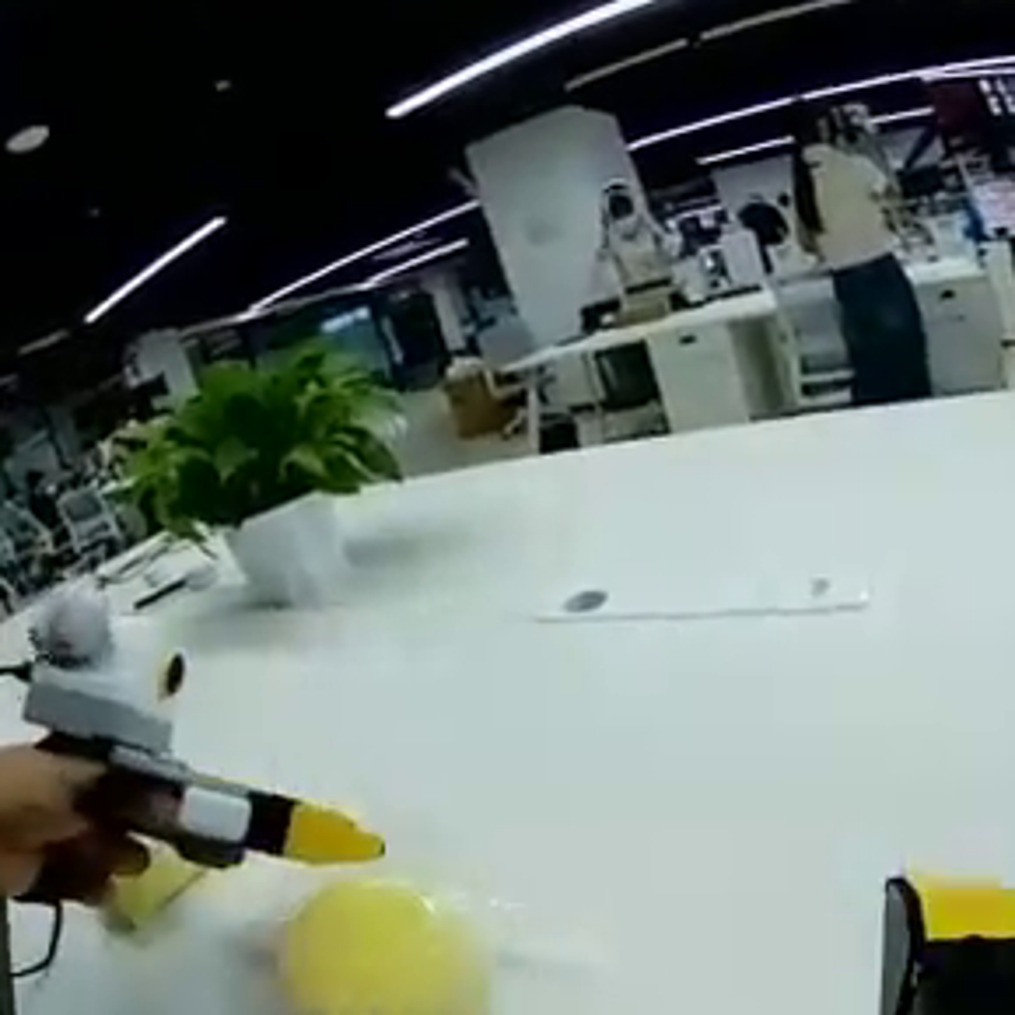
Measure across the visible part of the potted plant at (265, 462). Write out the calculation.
Physical size ≈ 26.8 cm
Edges: (221, 529), (338, 356)
Apparent size = √((338 − 221)² + (529 − 356)²) = 209 px
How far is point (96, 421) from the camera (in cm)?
529.0
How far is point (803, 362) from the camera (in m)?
2.892
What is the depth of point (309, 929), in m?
0.310
